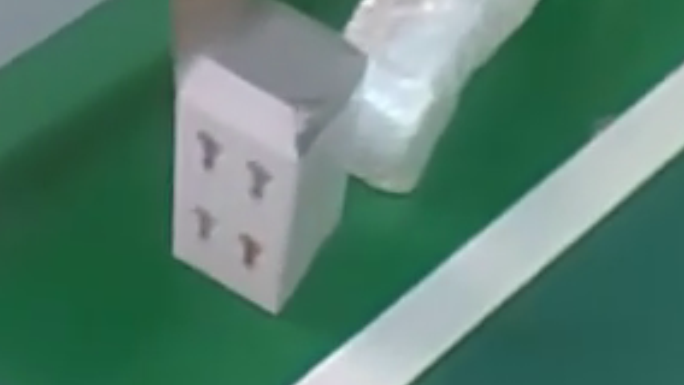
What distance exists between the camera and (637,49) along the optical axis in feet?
3.478

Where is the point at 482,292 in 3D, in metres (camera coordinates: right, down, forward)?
(0.081, 0.058, 0.812)

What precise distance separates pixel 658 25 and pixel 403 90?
0.325 metres

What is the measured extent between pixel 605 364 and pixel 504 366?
0.198ft

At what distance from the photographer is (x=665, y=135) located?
87.0 centimetres

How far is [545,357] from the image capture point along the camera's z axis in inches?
31.69

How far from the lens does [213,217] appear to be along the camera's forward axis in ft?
2.484

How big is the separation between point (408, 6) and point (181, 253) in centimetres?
21.0

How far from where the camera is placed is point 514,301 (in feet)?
2.655

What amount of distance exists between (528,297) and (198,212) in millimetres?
198

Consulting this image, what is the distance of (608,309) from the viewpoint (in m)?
0.820

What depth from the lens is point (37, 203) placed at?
0.805 m

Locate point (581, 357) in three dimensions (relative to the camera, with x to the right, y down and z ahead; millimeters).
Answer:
(137, 95, 809)

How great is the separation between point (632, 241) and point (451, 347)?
13.1 cm

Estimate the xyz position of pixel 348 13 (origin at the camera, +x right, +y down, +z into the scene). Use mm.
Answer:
(3, -110, 862)

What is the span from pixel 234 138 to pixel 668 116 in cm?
32.4

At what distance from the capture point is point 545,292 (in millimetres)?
815

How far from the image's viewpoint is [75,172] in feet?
2.659
